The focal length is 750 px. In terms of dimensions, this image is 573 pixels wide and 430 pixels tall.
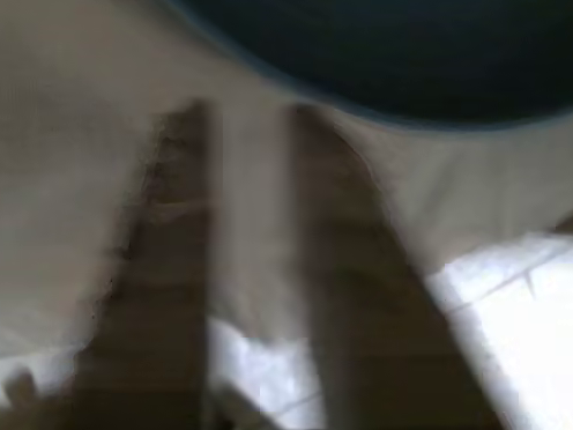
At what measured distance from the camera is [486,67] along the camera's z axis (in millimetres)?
185

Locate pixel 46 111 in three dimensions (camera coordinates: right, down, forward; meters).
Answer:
(-0.051, -0.022, 0.154)

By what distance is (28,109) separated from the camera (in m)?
0.151

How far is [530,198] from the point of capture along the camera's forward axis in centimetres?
24.5

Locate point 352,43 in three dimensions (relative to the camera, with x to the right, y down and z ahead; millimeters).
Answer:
(15, -40, 174)

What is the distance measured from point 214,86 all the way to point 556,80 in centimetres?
8.1

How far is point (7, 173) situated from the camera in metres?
0.152

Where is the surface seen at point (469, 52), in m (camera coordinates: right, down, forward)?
(0.043, -0.039, 0.186)

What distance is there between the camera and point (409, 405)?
0.084 meters

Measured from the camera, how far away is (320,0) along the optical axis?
0.174m

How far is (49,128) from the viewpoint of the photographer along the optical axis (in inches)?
6.11

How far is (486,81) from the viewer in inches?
7.22

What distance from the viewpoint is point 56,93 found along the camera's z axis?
6.07 inches
